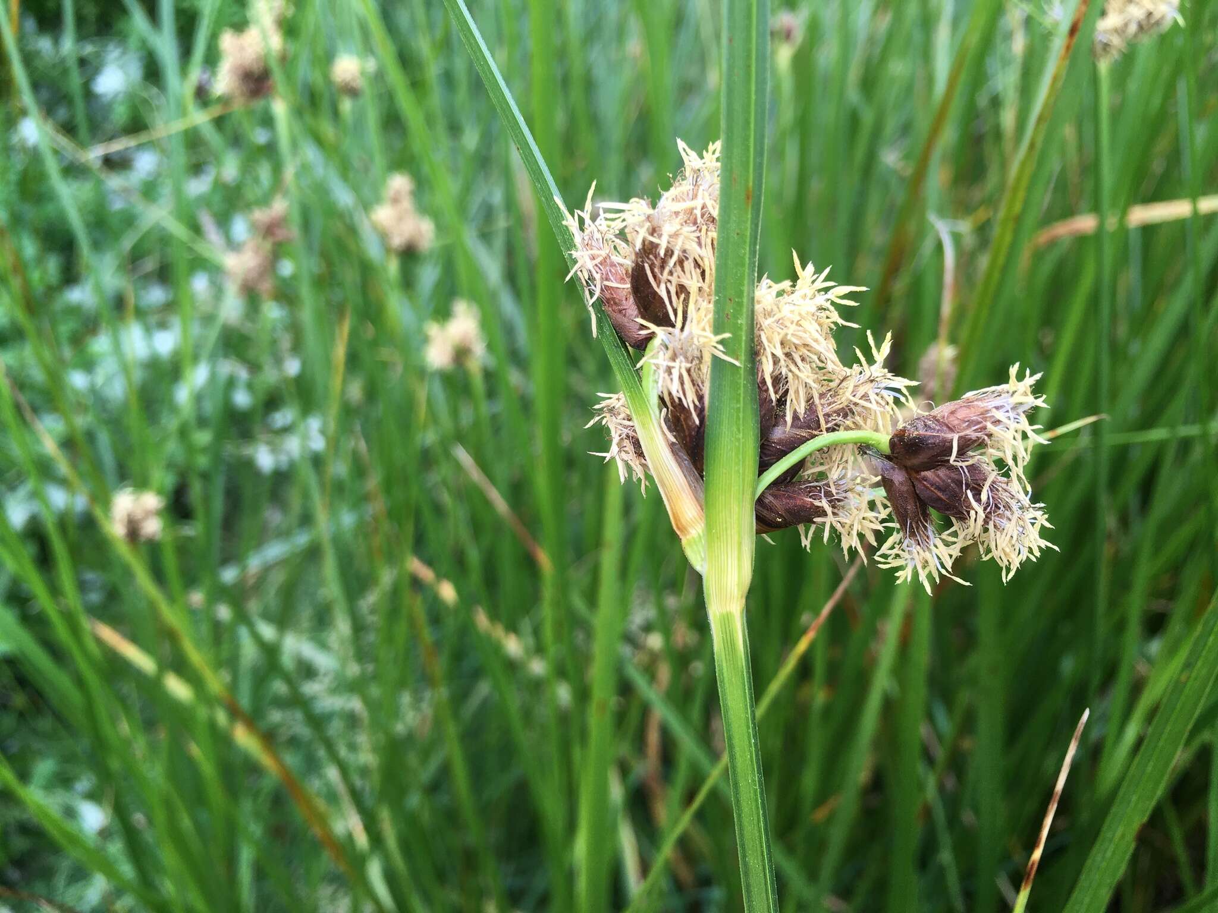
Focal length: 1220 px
Prompt: Is the cluster of brown spikelet near [805, 394] in front of the blurred seed head near [260, 251], as seen from the camera?
a. No
b. Yes
Response: b

Prompt: What's the depth of the surface at [738, 156] in this frame?
a. 3.5 cm
b. 6.3 cm
c. 11.5 cm
Response: c

Prompt: Where along the depth axis is the surface at [774, 392], counting from the camera?
a. 3.7 cm
b. 6.9 cm
c. 2.0 cm
d. 13.0 cm
Response: d

Prompt: Which one is closer up, the surface at [248, 71] or the surface at [834, 510]?
a. the surface at [248, 71]
b. the surface at [834, 510]
Response: b

